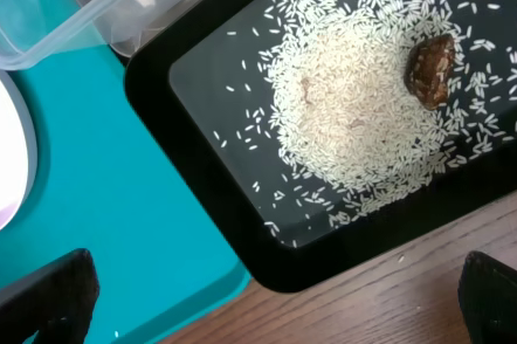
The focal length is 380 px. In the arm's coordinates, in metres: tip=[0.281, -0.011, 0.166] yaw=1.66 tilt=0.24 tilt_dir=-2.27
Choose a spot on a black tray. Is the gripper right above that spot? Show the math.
Black tray: at (288, 268)
Spot straight below the gripper: (321, 120)
Gap right in the image ≈ -0.019 m
Gap up in the image ≈ -0.108 m
Image right, in the arm's axes = (cos(yaw), sin(yaw)) = (cos(1.66), sin(1.66)) = (-0.089, 0.996)
Image up, in the arm's axes = (-sin(yaw), cos(yaw)) = (-0.996, -0.089)
Move = gap right × image right + gap up × image up = -0.019 × (-0.089, 0.996) + (-0.108) × (-0.996, -0.089) = (0.109, -0.009) m
Goal = tip + move = (0.281, -0.011) + (0.109, -0.009) = (0.390, -0.020) m
Distance to move = √(0.109² + (-0.009)²) = 0.109 m
Lined up (within 0.02 m)? 0.109 ≥ 0.02, so no
